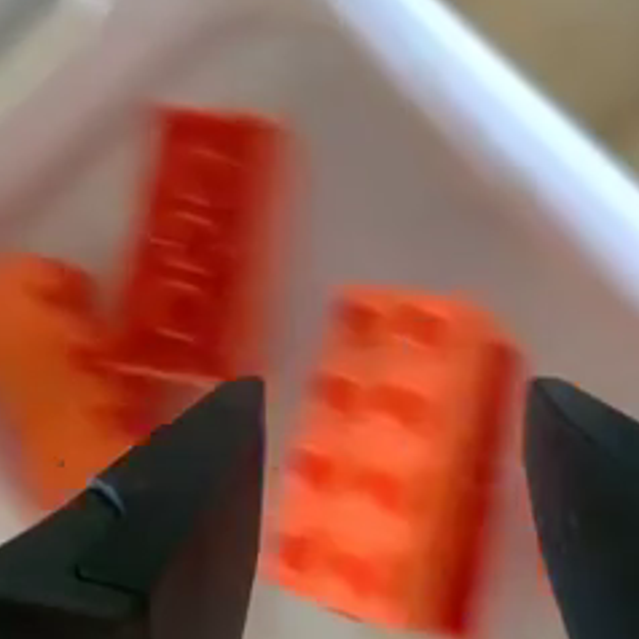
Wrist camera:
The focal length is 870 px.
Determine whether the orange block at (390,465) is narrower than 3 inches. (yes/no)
Yes
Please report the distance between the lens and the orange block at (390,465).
~16.7 centimeters
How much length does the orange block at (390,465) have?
~6.4 centimeters
